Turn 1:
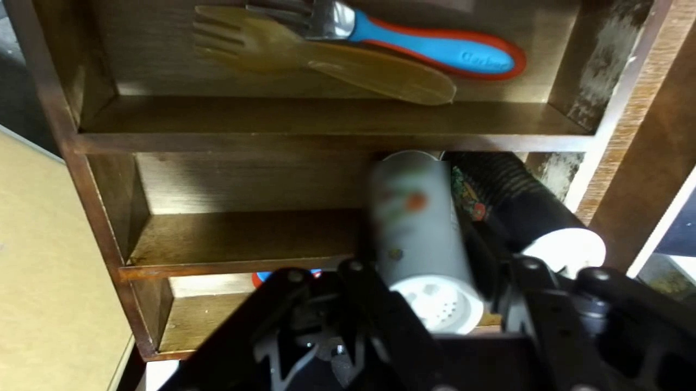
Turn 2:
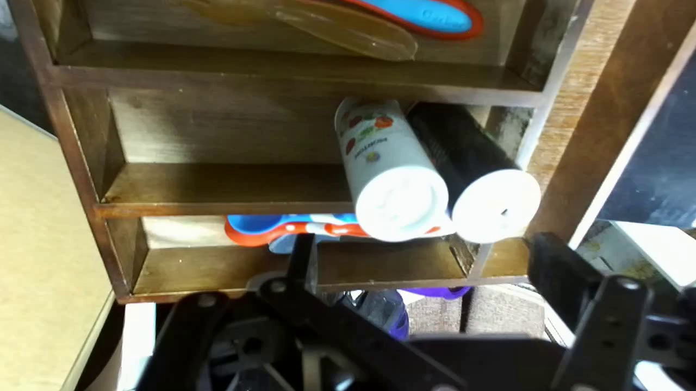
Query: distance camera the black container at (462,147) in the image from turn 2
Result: 0.195 metres.
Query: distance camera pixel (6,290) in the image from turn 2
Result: 0.338 metres.
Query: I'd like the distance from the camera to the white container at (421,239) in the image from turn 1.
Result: 0.156 metres.
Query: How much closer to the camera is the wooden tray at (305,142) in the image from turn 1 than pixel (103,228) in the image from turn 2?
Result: 0.047 metres.
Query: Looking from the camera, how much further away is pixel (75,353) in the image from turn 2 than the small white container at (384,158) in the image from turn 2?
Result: 0.173 metres.
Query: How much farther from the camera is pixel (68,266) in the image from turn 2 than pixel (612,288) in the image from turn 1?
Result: 0.274 metres.
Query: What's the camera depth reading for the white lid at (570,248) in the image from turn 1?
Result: 0.162 metres.
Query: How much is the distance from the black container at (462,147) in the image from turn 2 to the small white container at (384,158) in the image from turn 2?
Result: 0.048 metres.
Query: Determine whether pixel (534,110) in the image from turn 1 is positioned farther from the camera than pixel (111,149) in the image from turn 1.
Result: Yes.
